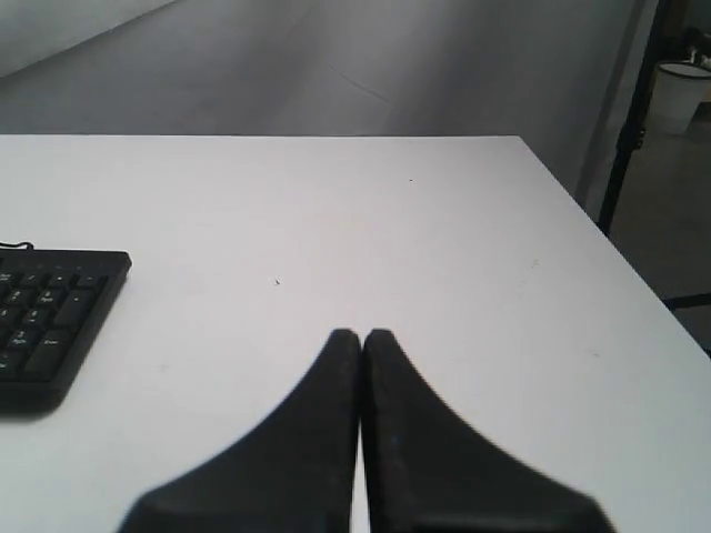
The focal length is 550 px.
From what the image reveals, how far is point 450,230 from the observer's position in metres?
0.507

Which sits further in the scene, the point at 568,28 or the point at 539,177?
the point at 568,28

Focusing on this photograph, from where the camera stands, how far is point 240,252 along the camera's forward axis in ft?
1.510

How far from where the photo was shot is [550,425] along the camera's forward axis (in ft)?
1.076

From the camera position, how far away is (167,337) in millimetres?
373

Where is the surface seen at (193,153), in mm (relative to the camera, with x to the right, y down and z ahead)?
(-180, -100, 614)

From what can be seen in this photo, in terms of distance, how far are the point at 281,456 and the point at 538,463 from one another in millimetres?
282

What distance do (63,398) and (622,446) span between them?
1.074ft

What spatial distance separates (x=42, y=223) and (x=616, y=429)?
0.471 metres

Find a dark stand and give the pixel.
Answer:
(628, 123)

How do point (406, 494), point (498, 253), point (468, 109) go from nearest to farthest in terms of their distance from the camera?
1. point (406, 494)
2. point (498, 253)
3. point (468, 109)

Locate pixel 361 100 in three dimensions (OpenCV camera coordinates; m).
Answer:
(0.011, -0.233, 0.896)

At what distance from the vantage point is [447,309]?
0.412 m

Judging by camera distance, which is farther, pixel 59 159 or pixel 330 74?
pixel 330 74

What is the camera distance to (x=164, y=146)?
627 millimetres

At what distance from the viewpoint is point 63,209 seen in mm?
502

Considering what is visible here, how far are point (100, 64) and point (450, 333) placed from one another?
0.695 meters

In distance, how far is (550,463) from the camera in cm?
30.7
